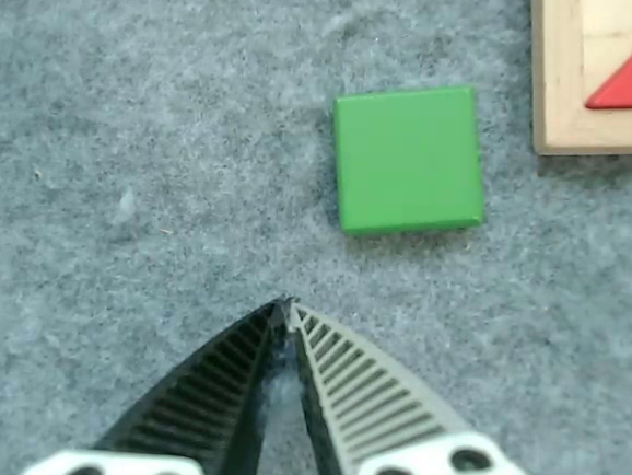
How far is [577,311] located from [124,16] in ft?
0.480

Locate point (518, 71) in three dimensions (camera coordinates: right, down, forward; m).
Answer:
(0.053, -0.043, 0.130)

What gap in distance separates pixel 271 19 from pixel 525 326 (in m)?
0.106

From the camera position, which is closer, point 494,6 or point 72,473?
point 72,473

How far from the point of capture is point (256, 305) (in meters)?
0.134

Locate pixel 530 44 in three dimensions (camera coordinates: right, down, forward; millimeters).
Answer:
(56, -50, 130)

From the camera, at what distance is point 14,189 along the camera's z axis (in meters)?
0.143

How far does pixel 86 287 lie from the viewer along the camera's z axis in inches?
5.47

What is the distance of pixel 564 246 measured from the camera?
126mm

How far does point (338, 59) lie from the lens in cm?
13.5

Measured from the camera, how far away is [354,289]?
0.131m

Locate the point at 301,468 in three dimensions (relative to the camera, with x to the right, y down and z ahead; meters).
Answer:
(-0.004, 0.060, 0.129)

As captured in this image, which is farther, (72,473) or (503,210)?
(503,210)

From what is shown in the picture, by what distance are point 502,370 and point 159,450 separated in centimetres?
8.5

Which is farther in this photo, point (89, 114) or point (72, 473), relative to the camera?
point (89, 114)

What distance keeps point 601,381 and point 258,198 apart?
0.324 ft

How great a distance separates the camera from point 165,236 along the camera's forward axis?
13.7 cm

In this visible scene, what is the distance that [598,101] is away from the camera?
0.389 feet

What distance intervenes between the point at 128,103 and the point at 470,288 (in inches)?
4.21

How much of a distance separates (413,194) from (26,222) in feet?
0.358

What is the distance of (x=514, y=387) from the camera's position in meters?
0.125
